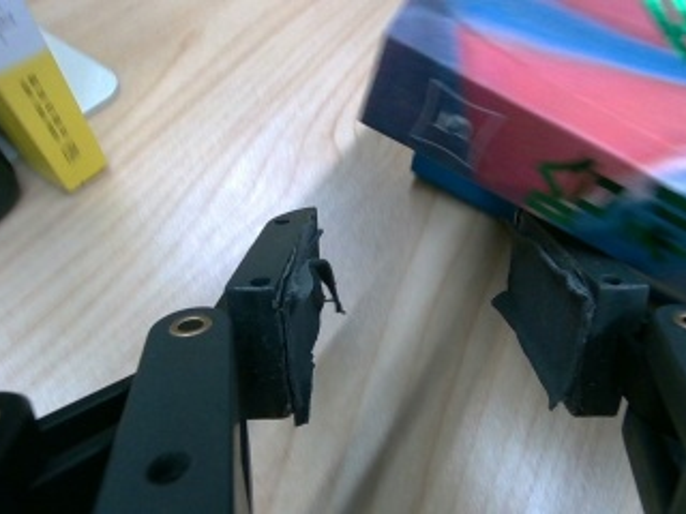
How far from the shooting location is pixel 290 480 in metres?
0.103

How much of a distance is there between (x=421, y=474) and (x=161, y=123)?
13.0 centimetres

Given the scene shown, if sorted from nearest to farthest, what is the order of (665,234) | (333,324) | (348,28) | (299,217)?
(665,234) → (299,217) → (333,324) → (348,28)

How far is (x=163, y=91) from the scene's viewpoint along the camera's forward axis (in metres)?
0.163

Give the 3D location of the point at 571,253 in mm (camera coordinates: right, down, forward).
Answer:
(40, -1, 79)

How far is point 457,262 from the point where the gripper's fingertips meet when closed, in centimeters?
2.5

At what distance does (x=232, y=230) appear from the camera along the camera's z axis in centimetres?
13.6

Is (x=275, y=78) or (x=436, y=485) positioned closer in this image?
(x=436, y=485)

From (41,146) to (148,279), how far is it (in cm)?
4.1

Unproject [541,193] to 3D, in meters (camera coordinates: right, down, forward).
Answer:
(0.034, -0.011, 0.077)

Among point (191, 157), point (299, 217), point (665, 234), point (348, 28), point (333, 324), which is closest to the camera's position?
point (665, 234)

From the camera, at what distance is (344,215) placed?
0.457ft

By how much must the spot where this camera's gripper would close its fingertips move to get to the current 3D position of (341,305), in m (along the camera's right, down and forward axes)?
(-0.020, 0.011, 0.014)

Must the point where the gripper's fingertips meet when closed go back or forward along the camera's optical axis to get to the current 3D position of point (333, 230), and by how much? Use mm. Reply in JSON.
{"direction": "forward", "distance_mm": 26}

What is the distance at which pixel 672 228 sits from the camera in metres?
0.067

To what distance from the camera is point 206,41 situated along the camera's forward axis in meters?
0.177

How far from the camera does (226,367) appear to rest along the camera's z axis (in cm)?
6.4

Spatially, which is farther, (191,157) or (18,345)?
(191,157)

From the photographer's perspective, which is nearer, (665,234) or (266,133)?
(665,234)

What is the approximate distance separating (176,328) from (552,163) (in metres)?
0.065

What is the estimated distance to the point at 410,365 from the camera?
11.6 centimetres

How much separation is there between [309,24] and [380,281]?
116mm

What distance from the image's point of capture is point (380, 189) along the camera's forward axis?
0.474ft

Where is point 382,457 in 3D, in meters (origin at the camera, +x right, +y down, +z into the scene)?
(0.009, 0.046, 0.106)

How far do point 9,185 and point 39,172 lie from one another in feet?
0.033

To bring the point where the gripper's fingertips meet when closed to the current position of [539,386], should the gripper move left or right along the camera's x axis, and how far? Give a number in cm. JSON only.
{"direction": "right", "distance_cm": 3.0}

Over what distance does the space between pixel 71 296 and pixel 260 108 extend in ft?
0.268
